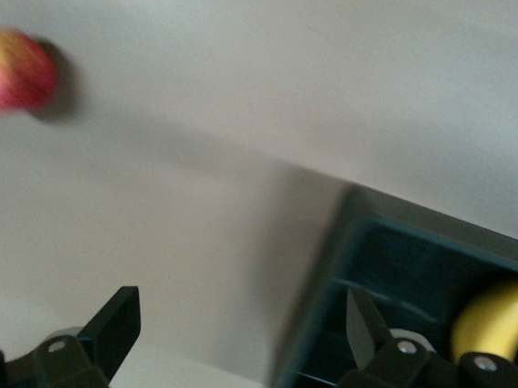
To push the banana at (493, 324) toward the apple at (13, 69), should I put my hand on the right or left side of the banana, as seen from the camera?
Right
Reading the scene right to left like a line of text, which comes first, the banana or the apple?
The banana
